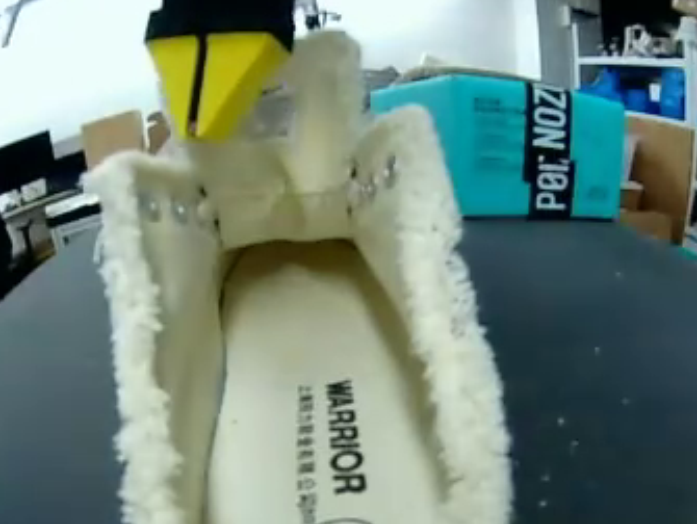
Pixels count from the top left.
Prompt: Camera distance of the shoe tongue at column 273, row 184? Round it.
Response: 16 cm

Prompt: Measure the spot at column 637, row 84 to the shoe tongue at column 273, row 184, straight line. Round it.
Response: 349 cm

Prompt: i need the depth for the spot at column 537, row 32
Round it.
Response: 342 cm

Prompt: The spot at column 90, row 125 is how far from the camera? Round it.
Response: 154 cm

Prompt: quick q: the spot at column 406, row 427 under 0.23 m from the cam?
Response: yes

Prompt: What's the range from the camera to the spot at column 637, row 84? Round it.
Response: 254 cm

